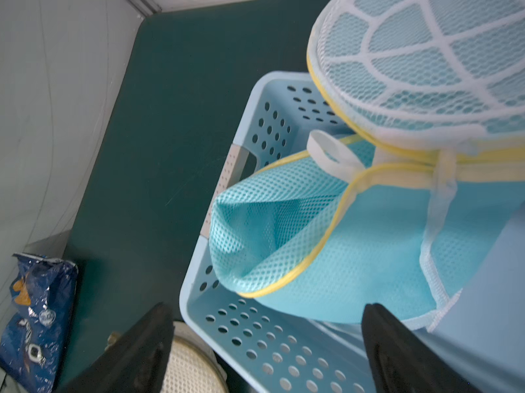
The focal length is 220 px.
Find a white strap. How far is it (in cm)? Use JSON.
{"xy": [343, 165], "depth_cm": 12.5}
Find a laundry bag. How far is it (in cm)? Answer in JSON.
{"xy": [360, 250], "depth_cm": 15.1}
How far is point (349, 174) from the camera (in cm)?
12.5
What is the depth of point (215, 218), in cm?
15.5
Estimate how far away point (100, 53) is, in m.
0.441
